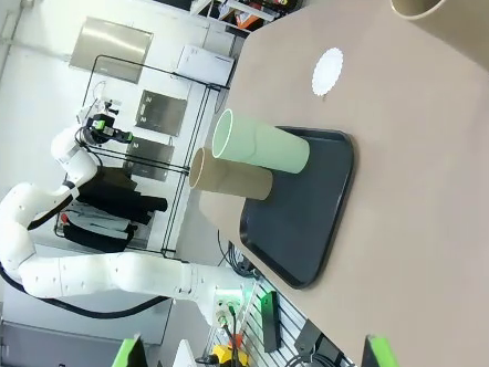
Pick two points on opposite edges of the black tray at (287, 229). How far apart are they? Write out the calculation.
Actual size ~ 26.3 cm
Opposite edges: (273, 269), (319, 130)
Apparent size = sqrt((319 - 273)**2 + (269 - 130)**2) = 146 px
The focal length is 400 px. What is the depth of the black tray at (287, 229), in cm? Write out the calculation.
Depth = focal length * actual size / apparent size = 400 * 26.3 / 146 = 72.1 cm
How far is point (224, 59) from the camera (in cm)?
414.4
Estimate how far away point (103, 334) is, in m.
4.537
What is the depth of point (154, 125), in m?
4.392
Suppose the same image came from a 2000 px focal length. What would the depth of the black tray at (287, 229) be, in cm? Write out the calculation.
Depth = focal length * actual size / apparent size = 2000 * 26.3 / 146 = 360.3 cm
